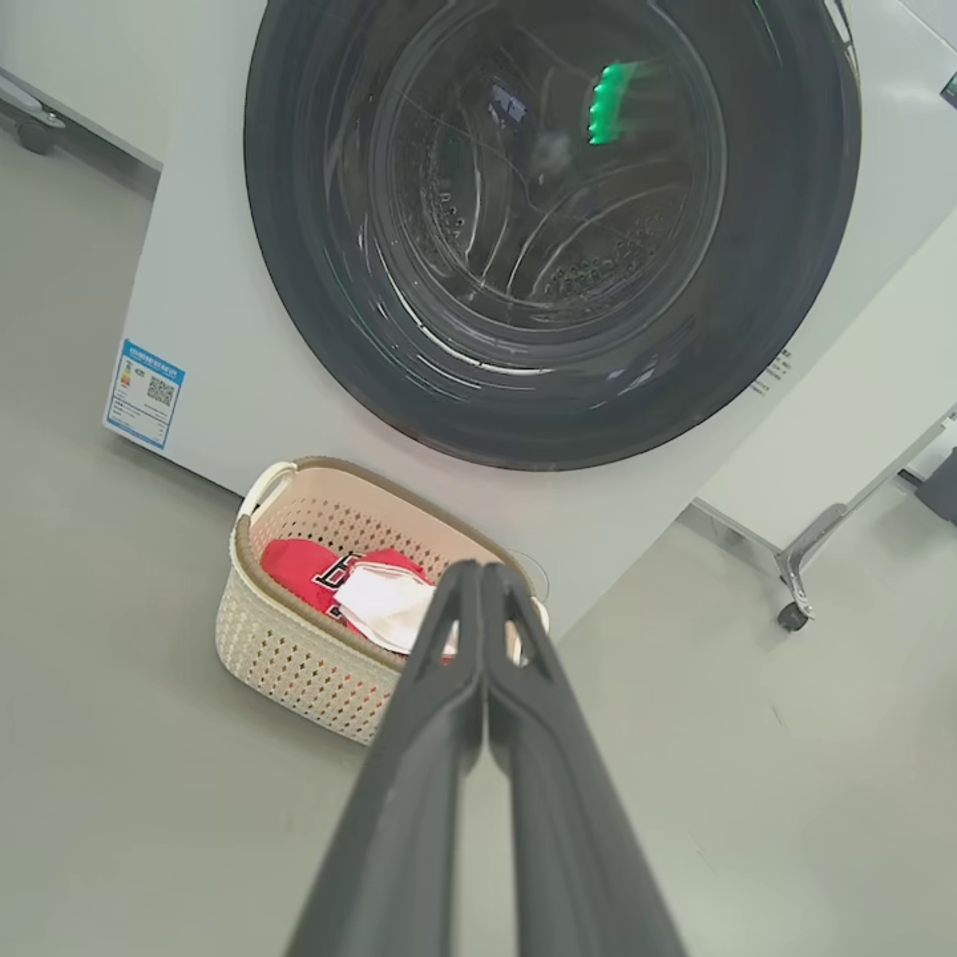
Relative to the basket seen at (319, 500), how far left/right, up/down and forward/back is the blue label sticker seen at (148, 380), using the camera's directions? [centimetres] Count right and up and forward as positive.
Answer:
-16.8, 11.8, -1.2
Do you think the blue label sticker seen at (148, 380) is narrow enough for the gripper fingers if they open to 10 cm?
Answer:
Yes
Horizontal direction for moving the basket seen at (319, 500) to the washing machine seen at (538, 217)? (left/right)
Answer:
right
